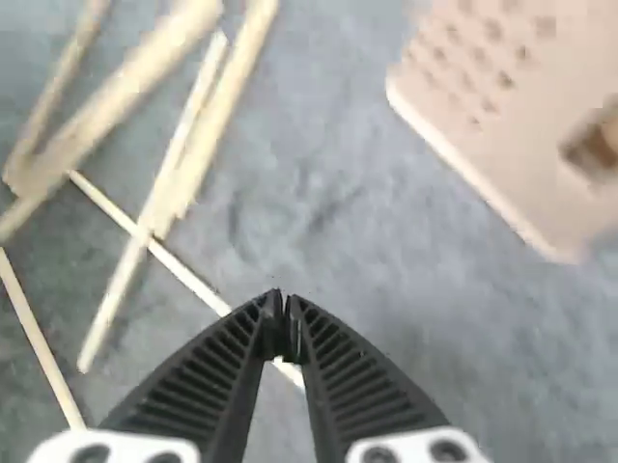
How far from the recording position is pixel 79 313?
8.16 inches

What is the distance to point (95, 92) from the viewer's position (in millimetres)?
244

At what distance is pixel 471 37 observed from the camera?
18.4cm

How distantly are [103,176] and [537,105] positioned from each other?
0.210 meters

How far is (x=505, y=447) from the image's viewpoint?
8.05 inches

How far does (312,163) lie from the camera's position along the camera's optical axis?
0.241 m

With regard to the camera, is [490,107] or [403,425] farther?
[490,107]

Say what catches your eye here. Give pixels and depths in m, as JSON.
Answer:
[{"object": "lone crosswise chopstick", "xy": [146, 236], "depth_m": 0.221}]

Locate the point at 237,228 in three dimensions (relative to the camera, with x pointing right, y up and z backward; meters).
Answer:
(-0.042, 0.002, -0.226)

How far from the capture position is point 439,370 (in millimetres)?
213

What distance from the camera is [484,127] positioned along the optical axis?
0.216 metres

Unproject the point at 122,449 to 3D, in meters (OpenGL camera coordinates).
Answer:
(-0.031, -0.035, -0.070)

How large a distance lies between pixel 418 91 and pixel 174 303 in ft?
0.555

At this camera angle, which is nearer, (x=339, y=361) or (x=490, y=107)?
(x=339, y=361)

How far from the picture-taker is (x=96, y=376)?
199 millimetres

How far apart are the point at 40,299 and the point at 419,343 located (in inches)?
7.25

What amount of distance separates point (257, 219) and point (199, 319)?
0.058 meters

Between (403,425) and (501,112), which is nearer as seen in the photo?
(403,425)
